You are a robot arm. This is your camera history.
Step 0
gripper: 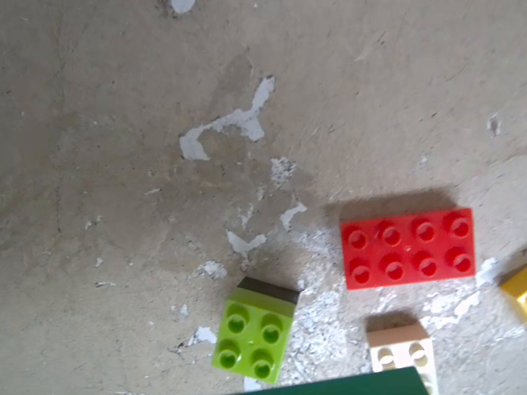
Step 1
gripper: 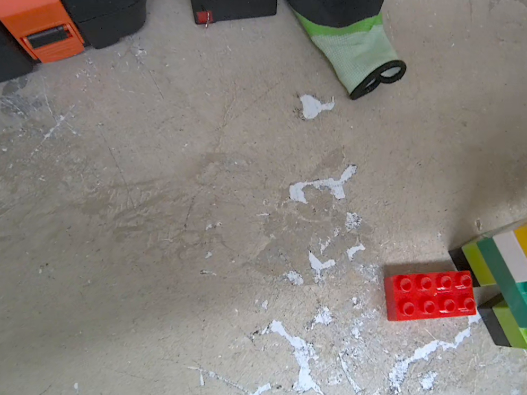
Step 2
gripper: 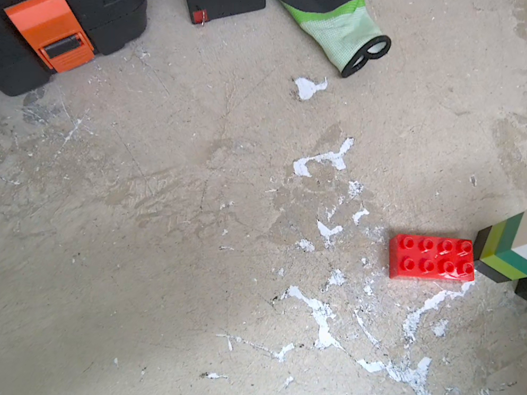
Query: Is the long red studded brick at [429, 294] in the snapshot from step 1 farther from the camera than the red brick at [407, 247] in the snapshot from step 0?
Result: Yes
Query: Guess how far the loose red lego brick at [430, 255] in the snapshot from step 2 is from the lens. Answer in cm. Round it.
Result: 28 centimetres
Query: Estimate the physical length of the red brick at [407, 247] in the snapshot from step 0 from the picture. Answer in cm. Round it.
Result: 6 centimetres
